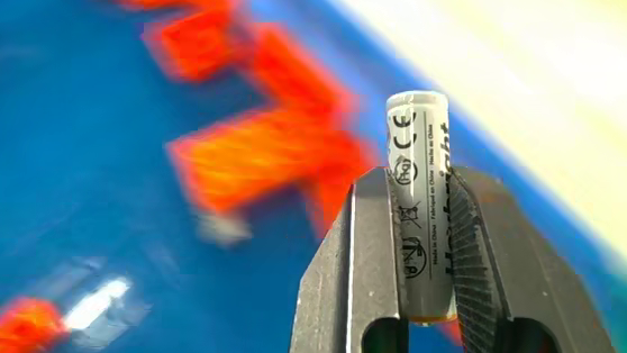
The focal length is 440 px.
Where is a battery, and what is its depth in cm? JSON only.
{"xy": [418, 114], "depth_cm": 9.7}
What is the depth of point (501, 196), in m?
0.077
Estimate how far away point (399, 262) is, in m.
0.066
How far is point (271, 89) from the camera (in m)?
0.209
